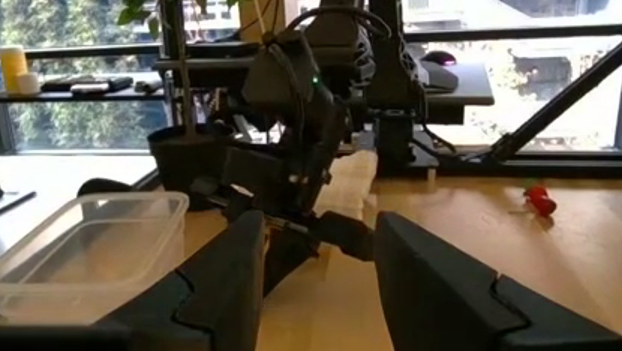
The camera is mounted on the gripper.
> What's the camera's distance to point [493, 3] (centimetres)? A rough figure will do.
309 centimetres.
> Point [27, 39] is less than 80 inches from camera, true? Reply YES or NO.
NO.
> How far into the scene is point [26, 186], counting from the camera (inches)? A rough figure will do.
128 inches.
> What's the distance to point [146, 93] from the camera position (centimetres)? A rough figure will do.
198 centimetres.
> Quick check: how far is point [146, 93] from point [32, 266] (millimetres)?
1716 millimetres.
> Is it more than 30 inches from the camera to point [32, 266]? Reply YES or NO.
NO.
